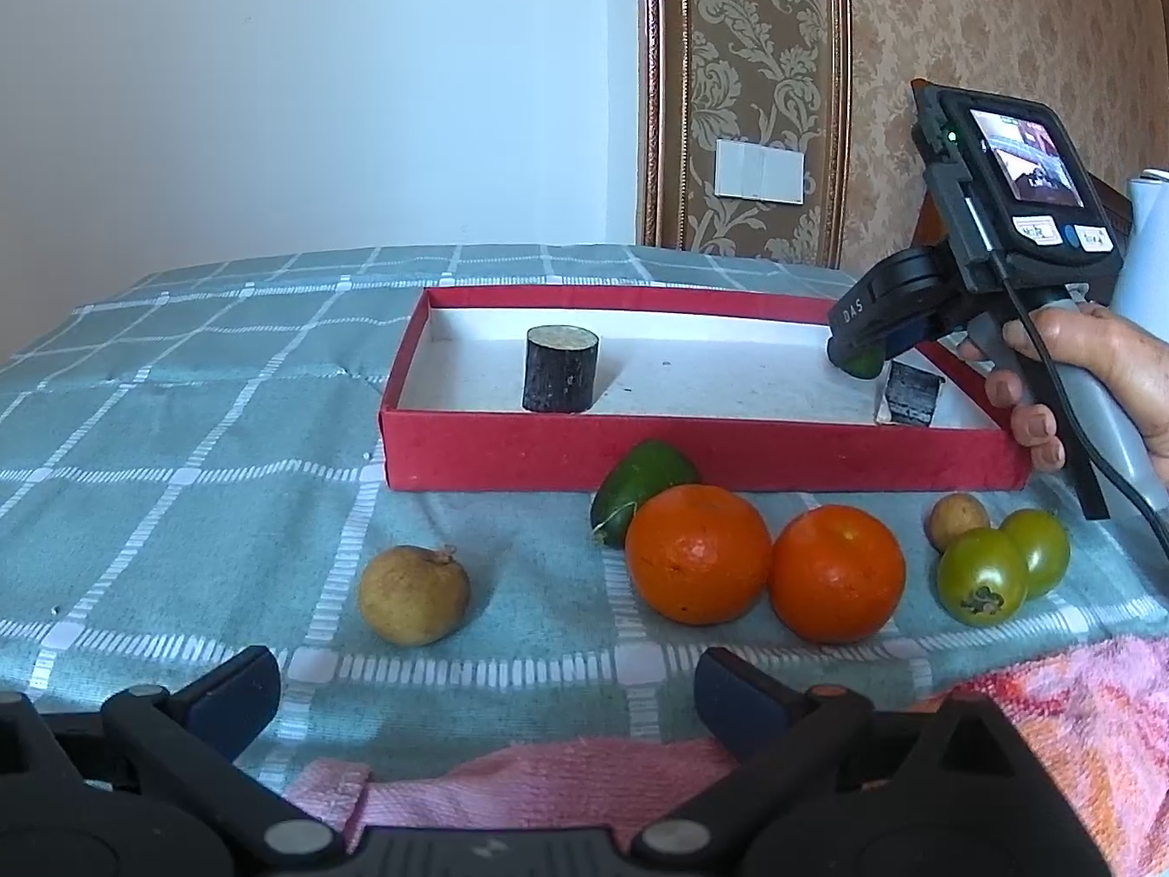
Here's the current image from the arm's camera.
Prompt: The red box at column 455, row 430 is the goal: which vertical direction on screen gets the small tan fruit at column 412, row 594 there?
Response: up

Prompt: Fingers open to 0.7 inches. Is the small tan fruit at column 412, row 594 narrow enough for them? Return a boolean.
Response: false

